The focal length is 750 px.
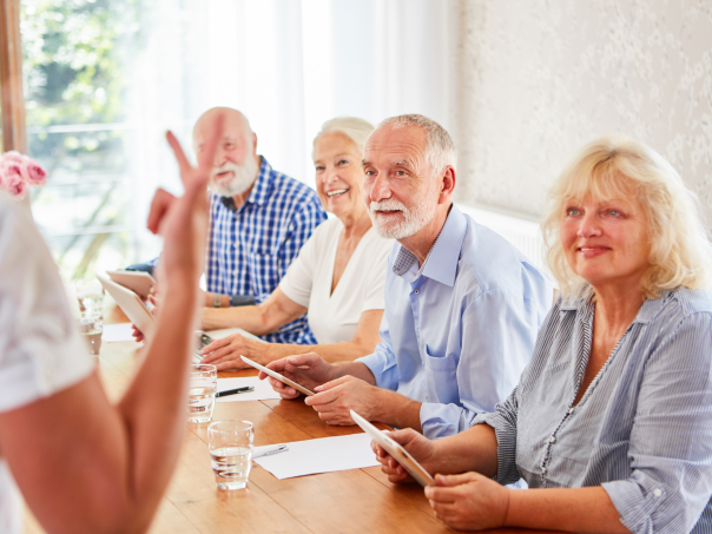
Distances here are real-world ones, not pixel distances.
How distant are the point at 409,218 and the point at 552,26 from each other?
7.54ft

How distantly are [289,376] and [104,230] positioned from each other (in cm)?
320

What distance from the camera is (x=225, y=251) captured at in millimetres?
3245

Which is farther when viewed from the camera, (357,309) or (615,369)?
(357,309)

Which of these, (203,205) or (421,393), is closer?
(203,205)

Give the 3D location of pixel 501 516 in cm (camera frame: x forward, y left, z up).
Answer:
(114, -22, -38)

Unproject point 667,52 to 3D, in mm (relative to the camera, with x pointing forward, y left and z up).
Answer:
(3041, -1260, 867)

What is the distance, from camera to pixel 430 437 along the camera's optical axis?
5.47 ft

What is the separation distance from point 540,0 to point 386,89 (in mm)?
1151

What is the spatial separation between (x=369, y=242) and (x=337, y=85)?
2.41 meters

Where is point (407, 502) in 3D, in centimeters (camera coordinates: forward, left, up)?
(124, -8, -39)

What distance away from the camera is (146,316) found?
7.30 feet

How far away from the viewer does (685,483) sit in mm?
1151

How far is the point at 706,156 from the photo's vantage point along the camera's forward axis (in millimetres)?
2873

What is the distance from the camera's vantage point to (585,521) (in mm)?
1148

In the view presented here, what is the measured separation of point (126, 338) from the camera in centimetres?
253

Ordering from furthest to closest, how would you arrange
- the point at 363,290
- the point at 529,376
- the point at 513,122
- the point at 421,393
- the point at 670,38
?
the point at 513,122 > the point at 670,38 > the point at 363,290 > the point at 421,393 > the point at 529,376

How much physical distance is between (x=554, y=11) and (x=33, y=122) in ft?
9.94

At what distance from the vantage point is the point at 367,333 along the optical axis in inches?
90.8

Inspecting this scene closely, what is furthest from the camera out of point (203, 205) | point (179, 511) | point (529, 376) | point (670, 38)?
point (670, 38)

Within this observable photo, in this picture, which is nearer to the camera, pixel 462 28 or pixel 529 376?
pixel 529 376

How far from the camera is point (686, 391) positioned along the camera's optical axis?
1178 millimetres

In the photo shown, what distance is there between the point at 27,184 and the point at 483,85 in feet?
8.90
